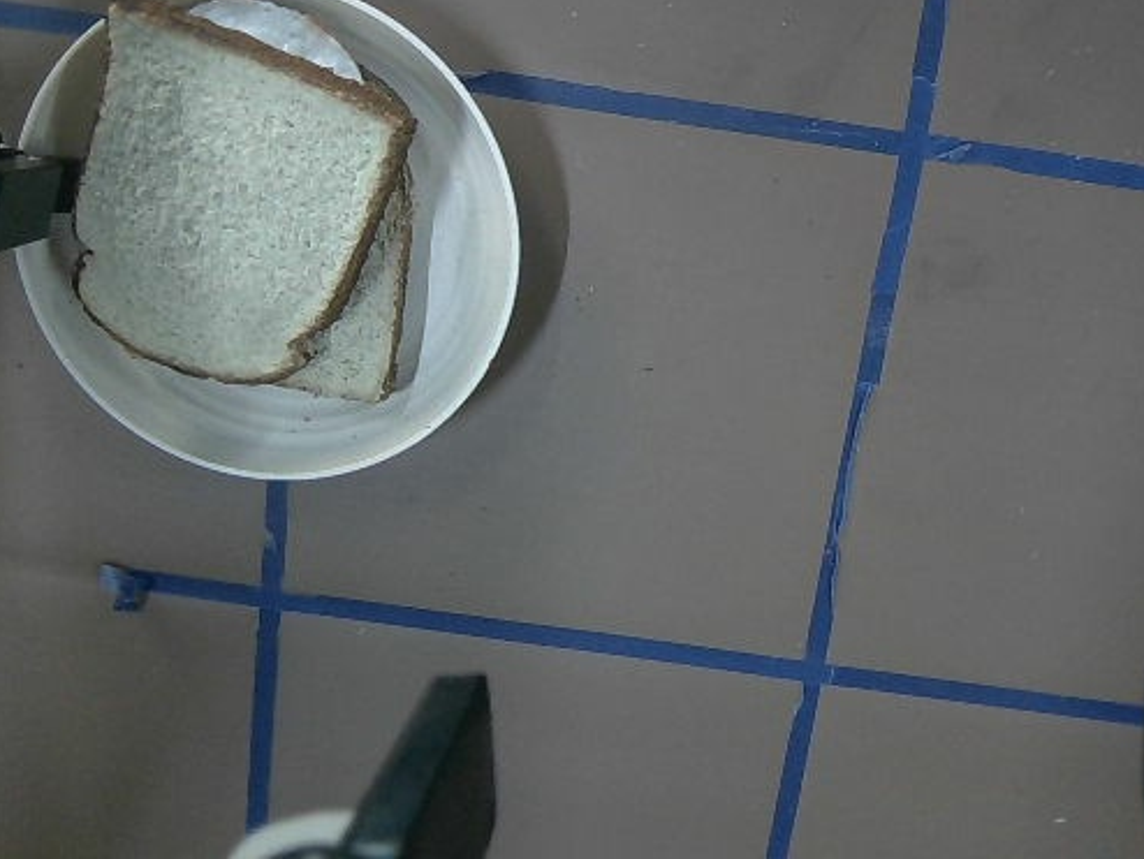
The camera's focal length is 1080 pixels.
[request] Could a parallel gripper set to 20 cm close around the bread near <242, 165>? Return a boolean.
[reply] True
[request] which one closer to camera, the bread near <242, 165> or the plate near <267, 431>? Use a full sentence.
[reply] Weighing the bread near <242, 165> against the plate near <267, 431> for camera distance, the nearer is the bread.
